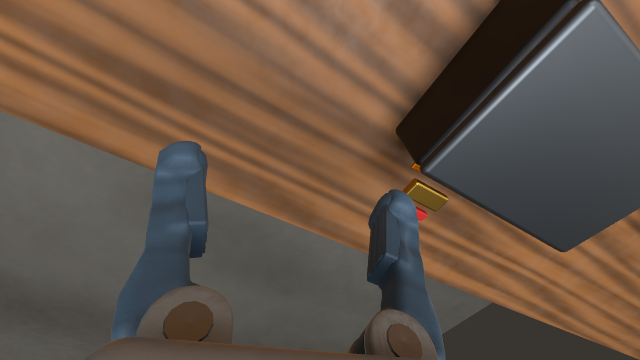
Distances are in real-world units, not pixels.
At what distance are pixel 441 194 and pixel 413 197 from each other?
0.104 ft

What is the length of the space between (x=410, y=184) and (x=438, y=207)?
0.046 metres

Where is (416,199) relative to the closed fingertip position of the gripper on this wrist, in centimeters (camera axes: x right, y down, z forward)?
(11.4, 1.8, 17.9)

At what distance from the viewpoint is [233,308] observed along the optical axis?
206.0 centimetres

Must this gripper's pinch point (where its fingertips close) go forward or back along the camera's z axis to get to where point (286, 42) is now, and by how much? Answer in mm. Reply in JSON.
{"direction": "forward", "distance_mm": 176}

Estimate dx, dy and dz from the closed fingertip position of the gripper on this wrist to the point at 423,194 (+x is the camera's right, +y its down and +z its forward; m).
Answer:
(0.120, 0.012, 0.176)

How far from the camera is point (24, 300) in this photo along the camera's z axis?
1.843m

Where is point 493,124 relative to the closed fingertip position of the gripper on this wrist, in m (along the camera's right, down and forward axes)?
(0.167, -0.053, 0.131)

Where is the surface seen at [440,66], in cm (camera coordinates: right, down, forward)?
(13.9, -13.1, 32.4)

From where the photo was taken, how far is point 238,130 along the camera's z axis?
1.156 feet

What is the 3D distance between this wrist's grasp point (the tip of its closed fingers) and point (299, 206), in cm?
31.1

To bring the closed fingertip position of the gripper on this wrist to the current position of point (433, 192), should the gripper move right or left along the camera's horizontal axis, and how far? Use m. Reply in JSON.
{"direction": "right", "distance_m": 0.131}

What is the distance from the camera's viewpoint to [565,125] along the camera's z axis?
0.845 ft

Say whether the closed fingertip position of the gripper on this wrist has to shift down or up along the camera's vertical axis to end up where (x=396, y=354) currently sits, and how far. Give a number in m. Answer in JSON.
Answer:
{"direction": "down", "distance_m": 0.038}

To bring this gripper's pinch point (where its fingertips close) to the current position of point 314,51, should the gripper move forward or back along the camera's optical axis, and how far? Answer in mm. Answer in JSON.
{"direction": "forward", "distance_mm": 183}

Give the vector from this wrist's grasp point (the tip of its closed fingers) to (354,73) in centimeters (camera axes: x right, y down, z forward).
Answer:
(5.0, -12.5, 20.0)

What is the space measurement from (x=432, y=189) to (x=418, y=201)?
0.019m

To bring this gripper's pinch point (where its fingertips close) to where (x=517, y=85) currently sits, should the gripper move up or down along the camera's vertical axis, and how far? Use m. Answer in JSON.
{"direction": "up", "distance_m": 0.081}

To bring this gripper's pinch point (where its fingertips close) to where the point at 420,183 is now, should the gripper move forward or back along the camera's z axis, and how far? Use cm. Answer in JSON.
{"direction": "forward", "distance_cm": 16.9}

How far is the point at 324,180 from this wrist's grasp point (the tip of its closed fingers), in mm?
284
